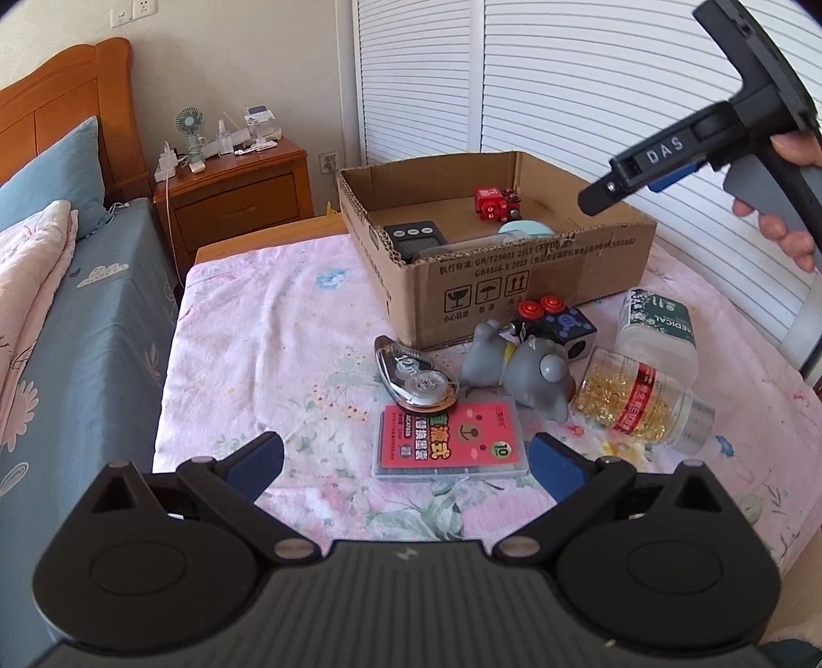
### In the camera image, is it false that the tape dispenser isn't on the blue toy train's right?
no

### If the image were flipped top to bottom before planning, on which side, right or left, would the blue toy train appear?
right

